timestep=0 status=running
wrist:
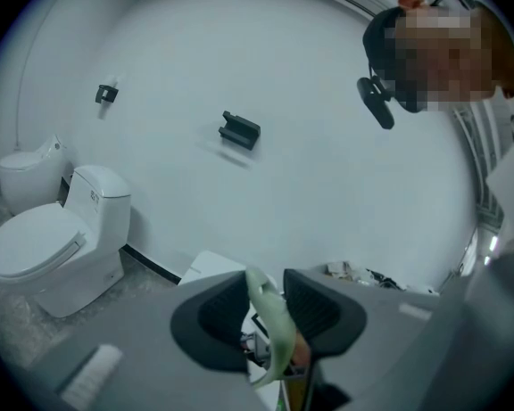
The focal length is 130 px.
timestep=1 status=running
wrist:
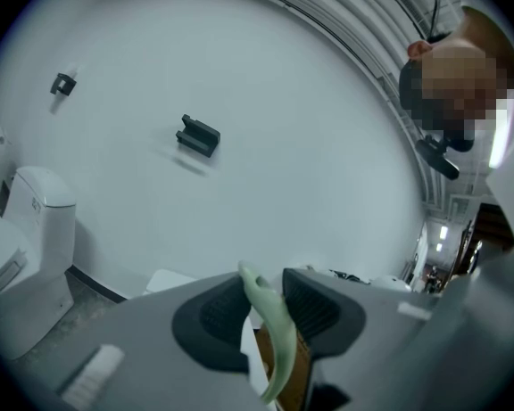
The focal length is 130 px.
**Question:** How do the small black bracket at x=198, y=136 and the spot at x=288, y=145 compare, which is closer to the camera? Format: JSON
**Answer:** {"value": "small black bracket at x=198, y=136"}

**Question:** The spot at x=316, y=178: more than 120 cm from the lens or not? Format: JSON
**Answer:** {"value": false}

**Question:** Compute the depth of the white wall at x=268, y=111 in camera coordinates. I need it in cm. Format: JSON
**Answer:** {"value_cm": 62.3}

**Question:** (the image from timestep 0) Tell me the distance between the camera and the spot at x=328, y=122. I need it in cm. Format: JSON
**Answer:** {"value_cm": 55.8}

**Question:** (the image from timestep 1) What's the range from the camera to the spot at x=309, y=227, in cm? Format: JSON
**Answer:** {"value_cm": 77.6}

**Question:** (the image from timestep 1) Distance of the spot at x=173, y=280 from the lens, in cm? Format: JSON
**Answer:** {"value_cm": 45.7}

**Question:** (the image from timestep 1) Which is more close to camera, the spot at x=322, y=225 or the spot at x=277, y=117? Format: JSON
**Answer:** {"value": "spot at x=277, y=117"}

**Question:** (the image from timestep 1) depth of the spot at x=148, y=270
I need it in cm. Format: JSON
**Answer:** {"value_cm": 55.8}

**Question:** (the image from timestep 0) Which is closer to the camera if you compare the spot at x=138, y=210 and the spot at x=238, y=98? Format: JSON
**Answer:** {"value": "spot at x=238, y=98"}

